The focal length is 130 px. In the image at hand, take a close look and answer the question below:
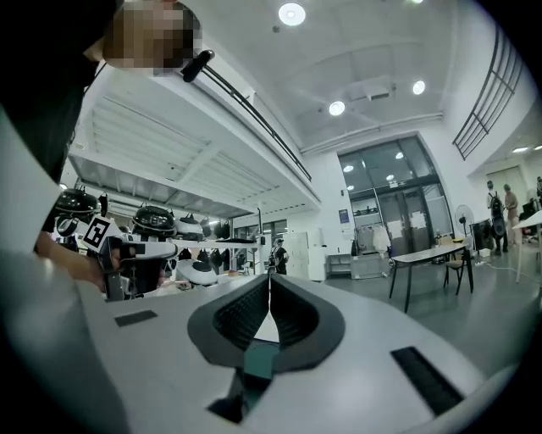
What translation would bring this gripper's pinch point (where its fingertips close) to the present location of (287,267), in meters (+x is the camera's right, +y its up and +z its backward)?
(0.533, -1.806, -4.043)

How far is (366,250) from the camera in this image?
3376mm

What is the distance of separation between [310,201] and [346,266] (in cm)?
240.0

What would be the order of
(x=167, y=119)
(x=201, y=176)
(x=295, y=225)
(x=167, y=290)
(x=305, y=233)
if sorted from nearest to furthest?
(x=167, y=290), (x=167, y=119), (x=201, y=176), (x=305, y=233), (x=295, y=225)

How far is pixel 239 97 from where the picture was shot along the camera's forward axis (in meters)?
1.863

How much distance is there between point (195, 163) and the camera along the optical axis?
1951 mm

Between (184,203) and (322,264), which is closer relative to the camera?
(184,203)

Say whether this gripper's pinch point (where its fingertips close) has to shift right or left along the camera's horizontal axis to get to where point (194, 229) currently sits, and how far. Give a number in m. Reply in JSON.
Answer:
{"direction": "left", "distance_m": 0.653}

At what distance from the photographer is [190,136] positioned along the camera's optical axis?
4.966ft

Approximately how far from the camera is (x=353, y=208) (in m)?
4.050

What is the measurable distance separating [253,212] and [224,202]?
419 mm

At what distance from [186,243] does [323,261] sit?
12.448 feet

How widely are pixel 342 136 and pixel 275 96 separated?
108.84 inches

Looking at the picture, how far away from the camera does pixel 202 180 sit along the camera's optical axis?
2741 mm

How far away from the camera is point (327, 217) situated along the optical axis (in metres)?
4.314

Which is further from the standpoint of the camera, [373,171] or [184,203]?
[373,171]

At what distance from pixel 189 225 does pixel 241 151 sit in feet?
3.992

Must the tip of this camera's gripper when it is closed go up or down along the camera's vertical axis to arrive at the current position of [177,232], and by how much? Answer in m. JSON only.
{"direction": "down", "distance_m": 0.106}

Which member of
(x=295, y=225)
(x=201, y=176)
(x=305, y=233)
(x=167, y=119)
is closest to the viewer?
(x=167, y=119)

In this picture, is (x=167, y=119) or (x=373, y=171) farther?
(x=373, y=171)

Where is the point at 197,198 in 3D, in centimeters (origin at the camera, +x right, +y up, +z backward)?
(-69.0, 13.0, -109.2)

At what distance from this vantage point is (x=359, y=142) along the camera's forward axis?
3972mm

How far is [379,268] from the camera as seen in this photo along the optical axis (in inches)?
108.12

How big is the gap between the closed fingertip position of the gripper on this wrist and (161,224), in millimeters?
913

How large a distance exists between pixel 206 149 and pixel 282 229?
13.925 ft

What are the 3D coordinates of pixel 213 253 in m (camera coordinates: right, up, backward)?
(-0.787, -0.556, -1.605)

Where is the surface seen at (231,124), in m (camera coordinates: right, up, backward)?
(-0.485, 1.063, -1.325)
